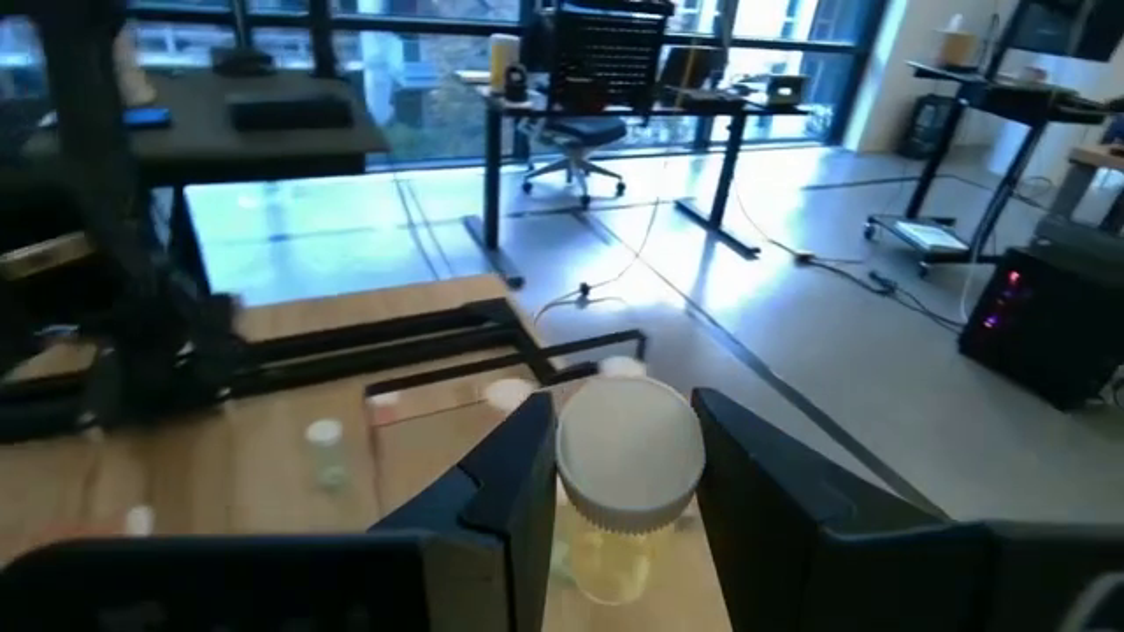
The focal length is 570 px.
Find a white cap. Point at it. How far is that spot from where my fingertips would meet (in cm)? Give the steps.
Where the fingertips would meet: pixel (628, 413), depth ≈ 10.9 cm
White cap: pixel (629, 432), depth ≈ 9.5 cm
Forward = object depth − fingertip depth = 9.5 − 10.9 = -1.4 cm
Right of the fingertips ≈ -0.1 cm
Down from the fingertips ≈ 0.1 cm
Total distance = √(forward² + right² + down²) = √((-1.4)² + (-0.1)² + 0.1²) = 1.4 cm
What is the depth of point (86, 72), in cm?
42.3
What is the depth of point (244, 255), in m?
2.584
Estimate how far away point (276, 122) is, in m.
0.900
